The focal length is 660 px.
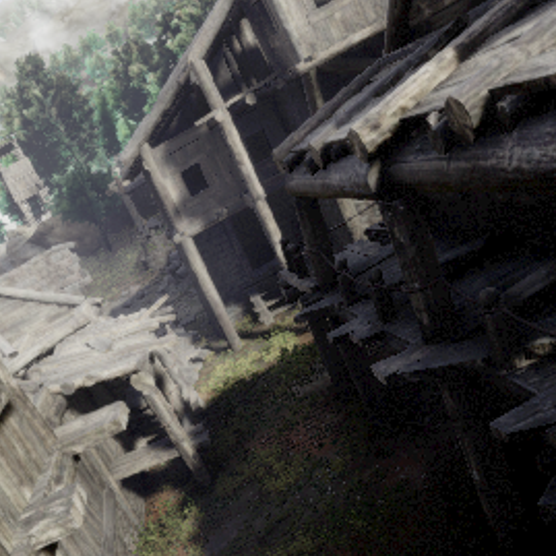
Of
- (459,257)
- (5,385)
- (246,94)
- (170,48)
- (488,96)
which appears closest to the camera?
(5,385)

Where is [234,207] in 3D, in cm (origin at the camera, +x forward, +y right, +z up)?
(2308, -164, 235)

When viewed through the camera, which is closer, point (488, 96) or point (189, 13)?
point (488, 96)

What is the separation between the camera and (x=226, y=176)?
2297cm

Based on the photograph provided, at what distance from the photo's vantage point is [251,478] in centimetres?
1513

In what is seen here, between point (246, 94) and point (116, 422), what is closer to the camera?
point (116, 422)

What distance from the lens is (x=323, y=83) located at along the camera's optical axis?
20608 mm

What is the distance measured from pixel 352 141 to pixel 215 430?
1278 cm

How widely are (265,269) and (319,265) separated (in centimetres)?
1346

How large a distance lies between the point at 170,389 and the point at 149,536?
169 inches

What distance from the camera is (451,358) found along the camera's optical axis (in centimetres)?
753

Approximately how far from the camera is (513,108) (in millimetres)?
5513

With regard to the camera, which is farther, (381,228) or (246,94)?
(246,94)

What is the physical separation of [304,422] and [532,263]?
325 inches

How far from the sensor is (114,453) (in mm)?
17107

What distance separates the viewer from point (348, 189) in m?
8.86

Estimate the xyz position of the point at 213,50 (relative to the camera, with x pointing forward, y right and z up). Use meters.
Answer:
(24.35, -2.48, 8.03)

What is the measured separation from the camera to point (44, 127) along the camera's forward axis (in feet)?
227

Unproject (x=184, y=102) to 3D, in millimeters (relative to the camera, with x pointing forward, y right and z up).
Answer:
(24586, -3560, 6355)

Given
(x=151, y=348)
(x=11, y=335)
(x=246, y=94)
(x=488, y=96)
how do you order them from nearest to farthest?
(x=488, y=96), (x=151, y=348), (x=246, y=94), (x=11, y=335)

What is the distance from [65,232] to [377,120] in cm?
5653

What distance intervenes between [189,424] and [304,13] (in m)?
11.2

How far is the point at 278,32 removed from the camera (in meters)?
18.8
